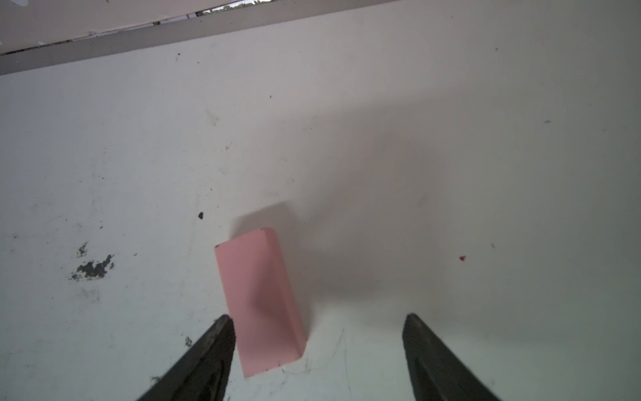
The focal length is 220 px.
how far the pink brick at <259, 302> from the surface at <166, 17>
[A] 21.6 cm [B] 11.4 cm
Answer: A
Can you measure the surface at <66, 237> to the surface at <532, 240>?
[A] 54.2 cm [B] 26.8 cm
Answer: B
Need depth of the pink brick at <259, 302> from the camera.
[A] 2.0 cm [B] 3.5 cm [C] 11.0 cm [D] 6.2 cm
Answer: C
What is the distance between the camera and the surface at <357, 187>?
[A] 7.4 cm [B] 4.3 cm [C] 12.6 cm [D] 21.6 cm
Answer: C
